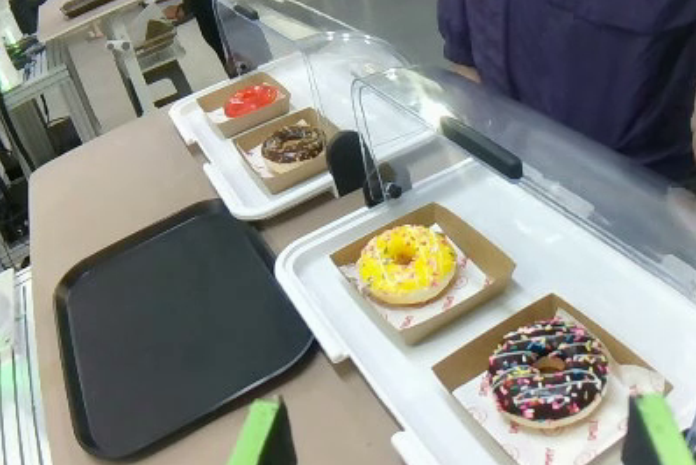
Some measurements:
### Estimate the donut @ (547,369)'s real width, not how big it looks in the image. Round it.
3 inches

